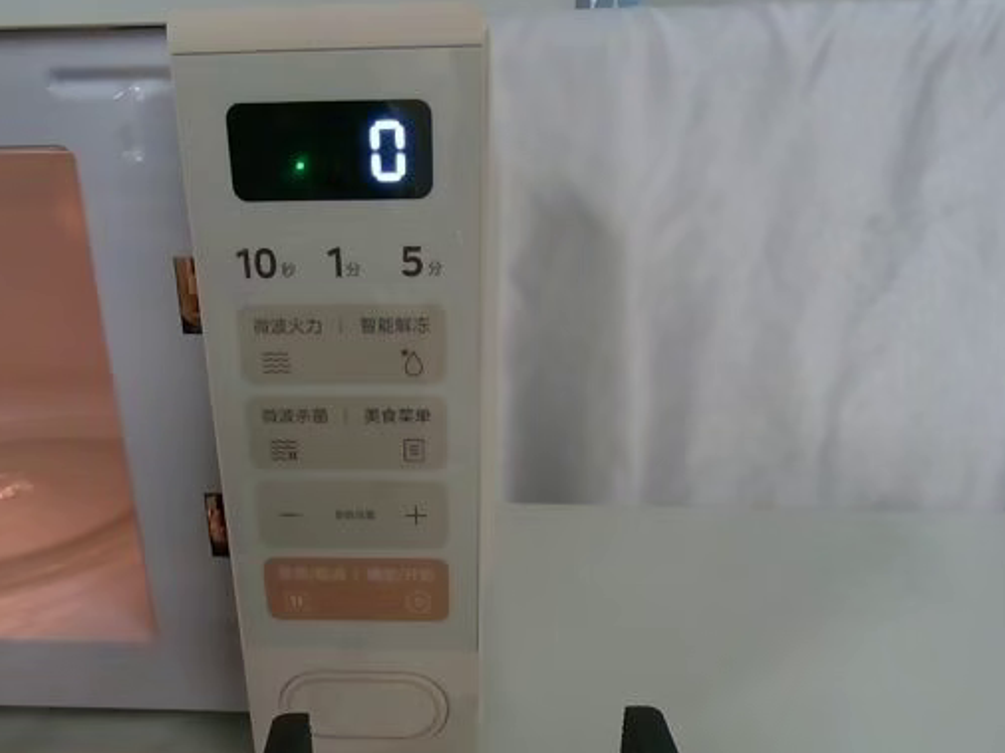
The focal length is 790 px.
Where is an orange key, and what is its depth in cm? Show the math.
Position in the image: (356, 587)
Edges: (267, 589), (447, 589)
Span in the image = 447 - 267 = 180 px
Actual span ~ 5.8 cm
Distance = focal length * actual span / span in the image = 790 * 5.8 / 180 = 25.5 cm
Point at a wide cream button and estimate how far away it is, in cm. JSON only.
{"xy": [364, 706], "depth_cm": 26.7}
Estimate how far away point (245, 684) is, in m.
0.29
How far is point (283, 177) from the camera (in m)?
0.20
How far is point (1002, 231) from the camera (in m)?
0.51
